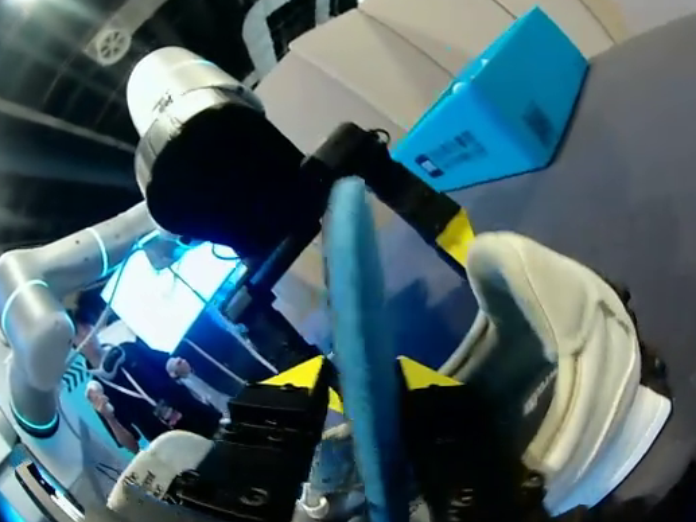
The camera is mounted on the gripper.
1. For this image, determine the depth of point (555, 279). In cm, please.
5.8 cm.
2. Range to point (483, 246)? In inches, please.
Point (483, 246) sits about 3.0 in away.
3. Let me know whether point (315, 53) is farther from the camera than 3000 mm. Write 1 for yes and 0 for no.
0
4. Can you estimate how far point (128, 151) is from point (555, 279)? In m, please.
My estimate is 6.036 m.
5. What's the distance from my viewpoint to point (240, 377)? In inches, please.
68.9 in.
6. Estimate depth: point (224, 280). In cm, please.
It's 171.0 cm away.
